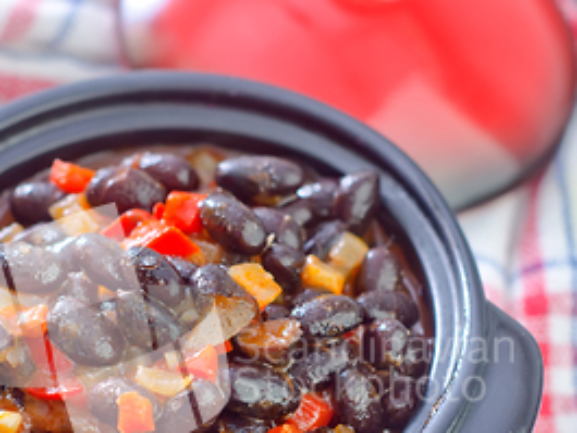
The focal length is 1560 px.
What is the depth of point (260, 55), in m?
0.356
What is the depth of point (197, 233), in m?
0.288
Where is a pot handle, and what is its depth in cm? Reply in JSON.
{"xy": [490, 414], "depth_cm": 27.8}
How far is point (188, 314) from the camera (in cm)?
27.2
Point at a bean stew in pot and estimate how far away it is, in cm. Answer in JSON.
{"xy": [168, 342], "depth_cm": 26.9}
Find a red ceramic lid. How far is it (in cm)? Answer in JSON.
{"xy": [364, 11], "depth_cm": 35.6}
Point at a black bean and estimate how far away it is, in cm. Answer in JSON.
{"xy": [258, 177], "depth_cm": 29.6}
